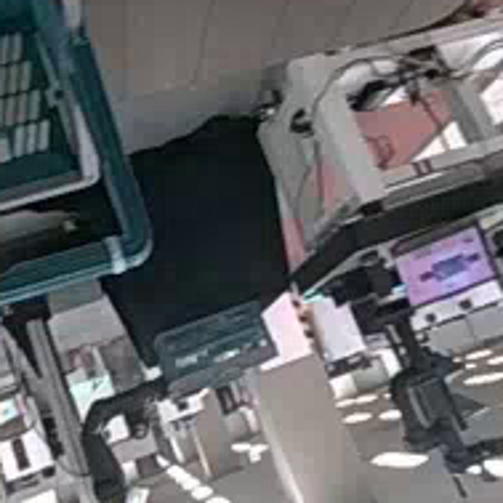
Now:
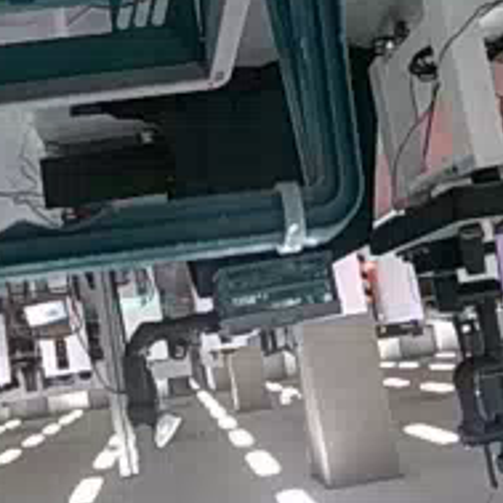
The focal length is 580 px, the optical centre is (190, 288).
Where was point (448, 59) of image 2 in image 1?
[319, 116]
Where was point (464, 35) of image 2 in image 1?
[327, 95]
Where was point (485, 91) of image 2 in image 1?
[354, 138]
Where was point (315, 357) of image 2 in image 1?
[271, 404]
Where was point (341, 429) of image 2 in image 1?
[312, 473]
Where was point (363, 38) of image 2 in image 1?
[247, 109]
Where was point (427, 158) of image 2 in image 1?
[323, 202]
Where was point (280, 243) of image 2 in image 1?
[110, 267]
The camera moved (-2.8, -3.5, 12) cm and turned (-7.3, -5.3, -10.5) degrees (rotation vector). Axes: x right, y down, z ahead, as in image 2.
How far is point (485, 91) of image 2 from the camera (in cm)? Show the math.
Match in image 1: (354, 138)
Lens distortion: small
With the camera's turn undone = (354, 138) rotated by (7.3, 5.3, 10.5) degrees = (455, 90)
Shift in x = 455 - 485 = -30 px
Pixels from centre = 455 - 190 = 265 px
Depth = (focal length × move right - pixels from centre × move ahead) / shift = (580 × (-2.8) - 265 × 12) / (-30) = (-1624 - 3180) / (-30) = -4804 / (-30) = 160.1 cm
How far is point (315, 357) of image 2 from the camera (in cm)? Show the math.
Match in image 1: (271, 404)
Lens distortion: small
With the camera's turn undone = (271, 404) rotated by (7.3, 5.3, 10.5) degrees = (308, 348)
Shift in y = 348 - 357 = -9 px, too small to triangulate
Depth ≈ 494.4 cm
